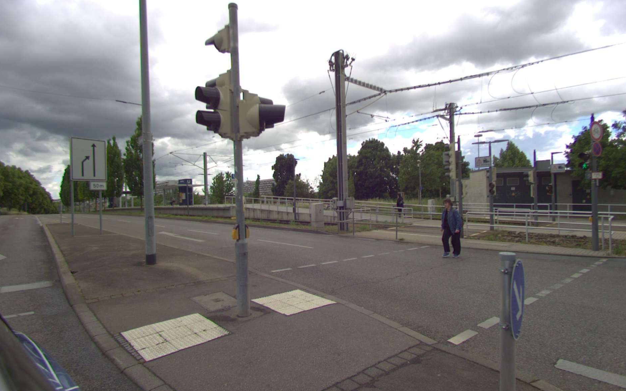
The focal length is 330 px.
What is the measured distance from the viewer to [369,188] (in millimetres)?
52441

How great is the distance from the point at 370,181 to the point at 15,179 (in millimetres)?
84868

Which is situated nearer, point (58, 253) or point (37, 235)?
point (58, 253)

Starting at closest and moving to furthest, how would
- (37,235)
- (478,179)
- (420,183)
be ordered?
(37,235) → (478,179) → (420,183)

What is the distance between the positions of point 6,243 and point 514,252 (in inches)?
654

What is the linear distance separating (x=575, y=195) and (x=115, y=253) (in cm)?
3286

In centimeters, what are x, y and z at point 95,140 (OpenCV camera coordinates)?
(-859, -213, 1305)

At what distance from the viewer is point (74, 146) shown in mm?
12462

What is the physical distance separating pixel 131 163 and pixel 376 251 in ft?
115

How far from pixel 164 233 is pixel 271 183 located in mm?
58777

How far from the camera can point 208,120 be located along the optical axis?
4027 mm

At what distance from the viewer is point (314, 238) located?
12975 millimetres

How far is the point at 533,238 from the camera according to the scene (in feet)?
44.9

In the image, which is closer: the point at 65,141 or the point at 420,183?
the point at 65,141

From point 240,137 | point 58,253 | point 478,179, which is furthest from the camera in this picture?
point 478,179

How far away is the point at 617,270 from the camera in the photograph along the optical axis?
7.32m

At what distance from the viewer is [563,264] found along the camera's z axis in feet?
26.2

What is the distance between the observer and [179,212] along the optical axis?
42.1m

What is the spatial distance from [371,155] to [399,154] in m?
4.71

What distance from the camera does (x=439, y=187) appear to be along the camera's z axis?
4039cm

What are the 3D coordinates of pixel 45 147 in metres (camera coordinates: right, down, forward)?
(-9.69, -1.69, 11.96)

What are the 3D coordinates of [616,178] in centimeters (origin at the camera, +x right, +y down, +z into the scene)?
(2096, -111, 2329)

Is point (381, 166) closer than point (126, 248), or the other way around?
point (126, 248)
